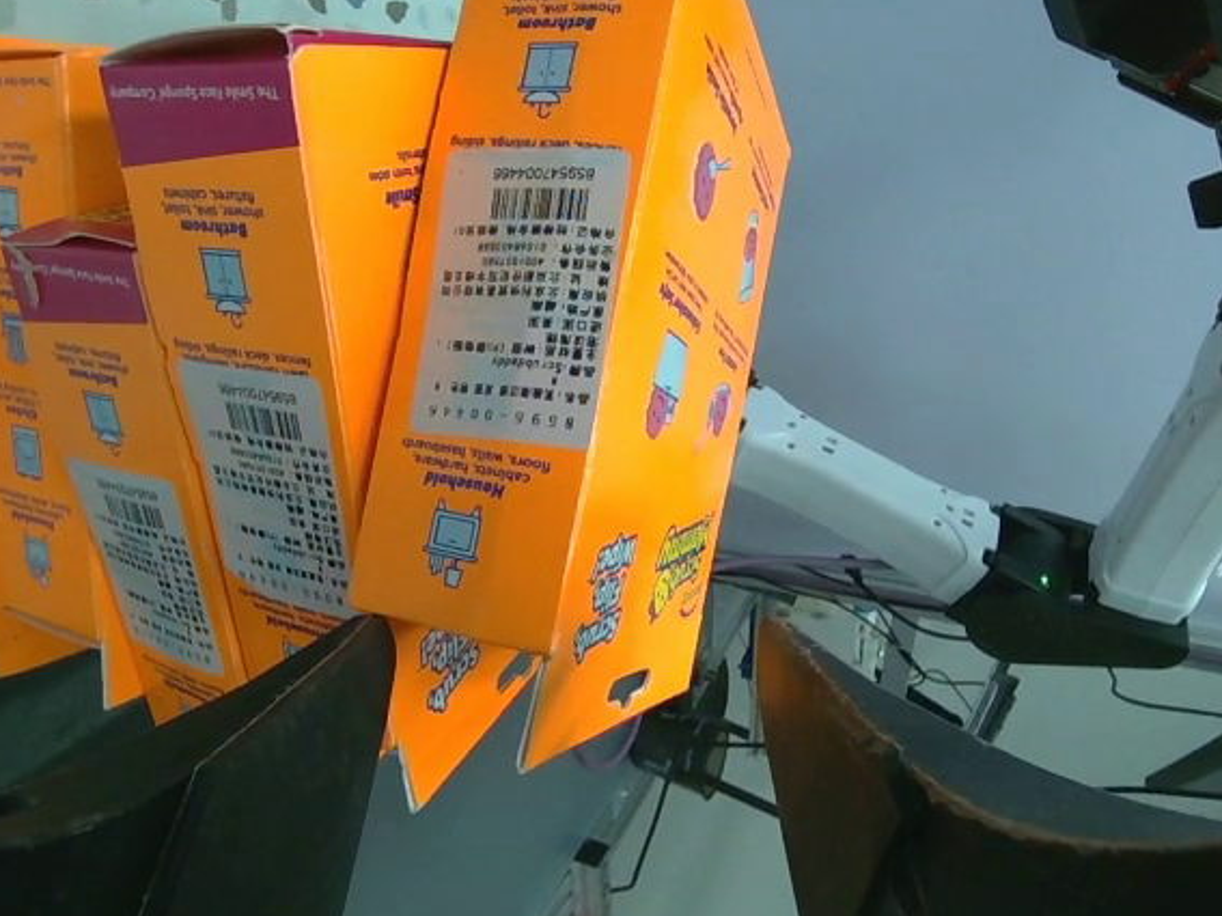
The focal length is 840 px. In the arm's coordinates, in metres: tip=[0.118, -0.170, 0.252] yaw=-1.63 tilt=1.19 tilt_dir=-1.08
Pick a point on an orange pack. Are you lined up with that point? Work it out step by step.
Orange pack: at (611, 151)
Where the gripper would land if it went straight down: (96, 507)
Error right in the image ≈ 0.017 m
Error up in the image ≈ 0.078 m
Image right, in the arm's axes = (cos(yaw), sin(yaw)) = (cos(-1.63), sin(-1.63)) = (-0.059, -0.998)
Image up, in the arm's axes = (-sin(yaw), cos(yaw)) = (0.998, -0.059)
Move = error right × image right + error up × image up = 0.017 × (-0.059, -0.998) + 0.078 × (0.998, -0.059) = (0.077, -0.022) m
Target = tip + move = (0.118, -0.170) + (0.077, -0.022) = (0.195, -0.192) m
Length of the move = √(0.077² + (-0.022)²) = 0.080 m
Lined up (within 0.02 m)? 0.080 ≥ 0.02, so no
